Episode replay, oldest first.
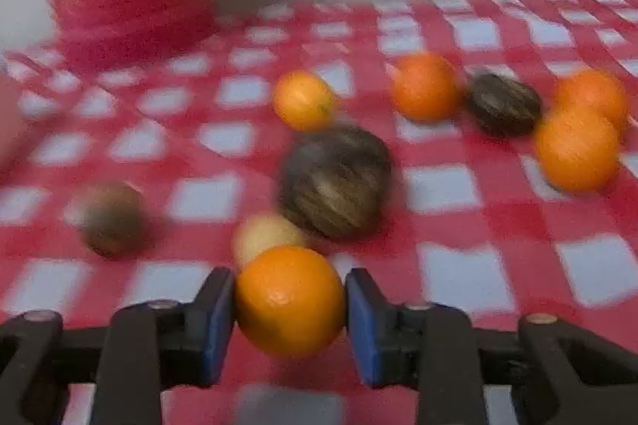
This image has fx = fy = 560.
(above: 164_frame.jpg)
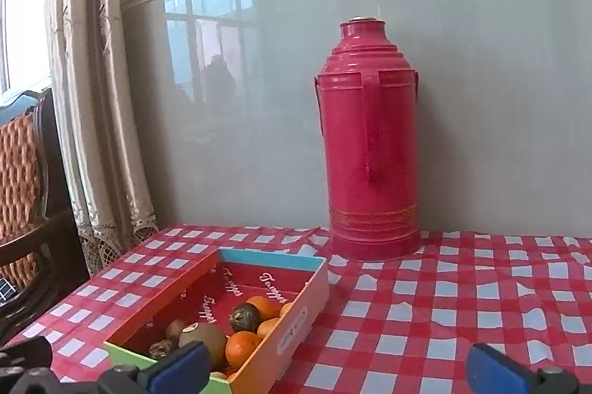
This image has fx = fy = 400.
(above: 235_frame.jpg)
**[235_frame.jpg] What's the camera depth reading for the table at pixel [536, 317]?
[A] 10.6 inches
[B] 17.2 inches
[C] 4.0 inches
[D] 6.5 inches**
[B] 17.2 inches

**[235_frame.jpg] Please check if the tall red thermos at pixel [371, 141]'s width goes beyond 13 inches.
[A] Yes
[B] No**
[B] No

